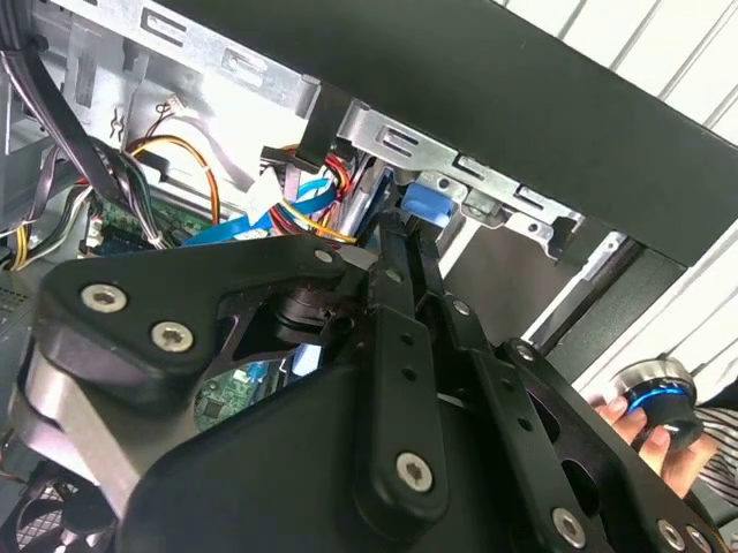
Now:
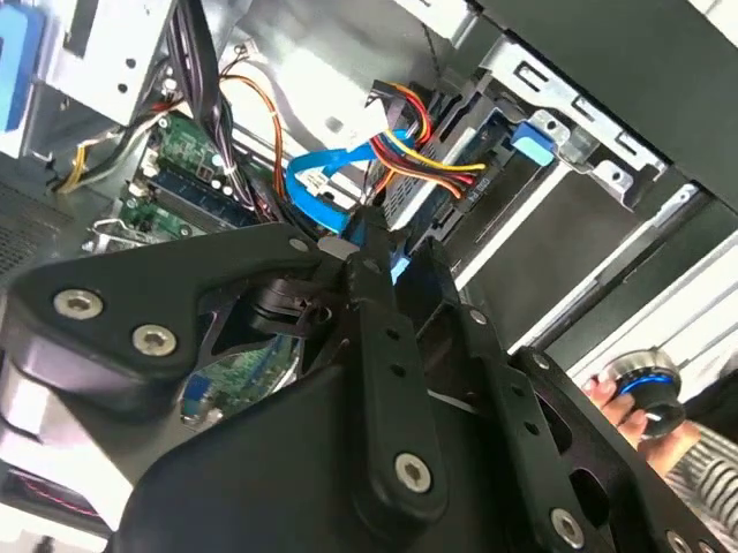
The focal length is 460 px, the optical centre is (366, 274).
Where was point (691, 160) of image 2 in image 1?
[603, 212]
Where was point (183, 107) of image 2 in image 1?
hidden
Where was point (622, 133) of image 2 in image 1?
[520, 187]
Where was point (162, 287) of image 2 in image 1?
on the gripper
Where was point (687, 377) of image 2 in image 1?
[704, 382]
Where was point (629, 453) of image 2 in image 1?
on the gripper
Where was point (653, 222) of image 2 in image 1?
[582, 276]
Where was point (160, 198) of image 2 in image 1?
hidden
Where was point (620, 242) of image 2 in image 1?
[554, 296]
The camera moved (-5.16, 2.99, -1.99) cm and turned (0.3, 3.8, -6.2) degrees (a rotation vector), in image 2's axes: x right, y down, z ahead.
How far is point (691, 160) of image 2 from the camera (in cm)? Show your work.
Match in image 1: (603, 212)
Lens distortion: small
With the camera's turn undone = (603, 212) rotated by (-0.3, -3.8, 6.2) degrees = (570, 240)
Shift in x = 570 - 691 = -121 px
Pixels from centre = 570 - 366 = 204 px
Depth = (focal length · move right - pixels from centre · move ahead) / shift = (460 · (-5.16) - 204 · (-1.99)) / (-121) = (-2373.6 - (-405.96)) / (-121) = -1967.64 / (-121) = 16.3 cm
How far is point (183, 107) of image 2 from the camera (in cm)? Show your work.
Match in image 1: hidden, so can't triangulate
Depth ≈ 31.3 cm
